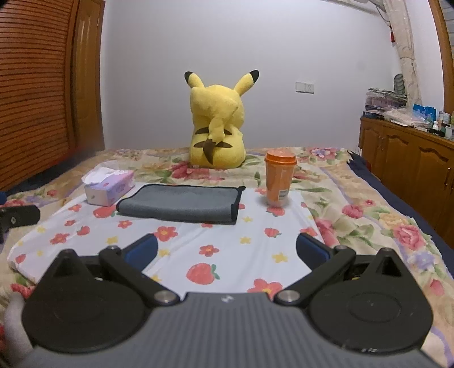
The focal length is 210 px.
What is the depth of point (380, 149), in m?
1.358
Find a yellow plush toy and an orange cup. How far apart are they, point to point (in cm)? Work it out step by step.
Yellow plush toy: pixel (216, 106), depth ≈ 75.8 cm
Orange cup: pixel (281, 160), depth ≈ 48.8 cm
Offset in the image plane ≈ 29.3 cm
Depth offset = 75.8 − 48.8 = 27.0 cm
Distance = √(offset in the image plane² + depth offset²) = √(29.3² + 27.0²) = 39.8 cm
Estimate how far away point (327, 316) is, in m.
0.043
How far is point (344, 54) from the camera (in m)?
1.425
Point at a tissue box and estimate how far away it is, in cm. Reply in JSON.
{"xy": [104, 193], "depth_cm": 49.7}
